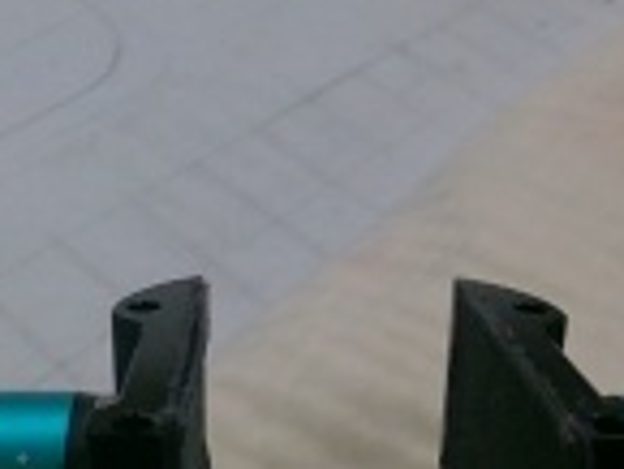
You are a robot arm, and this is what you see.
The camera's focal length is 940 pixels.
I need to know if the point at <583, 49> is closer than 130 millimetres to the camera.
No.

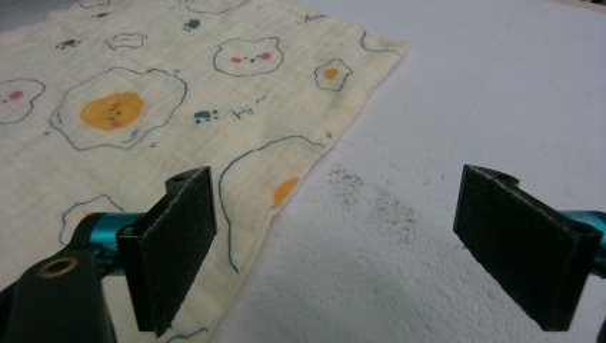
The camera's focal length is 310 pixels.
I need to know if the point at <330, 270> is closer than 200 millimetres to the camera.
Yes.

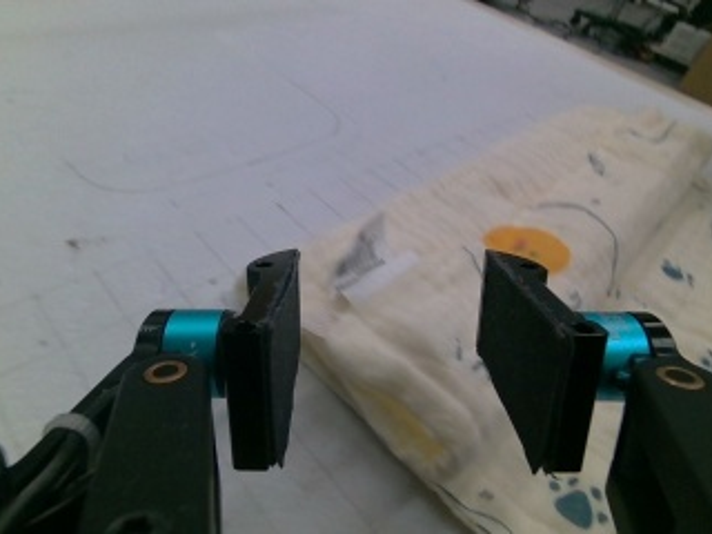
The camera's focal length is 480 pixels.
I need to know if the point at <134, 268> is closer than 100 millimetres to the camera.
No.

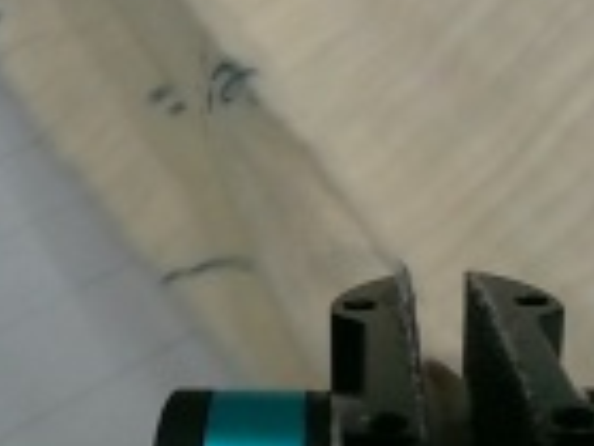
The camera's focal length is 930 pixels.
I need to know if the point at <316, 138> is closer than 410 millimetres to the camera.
Yes.

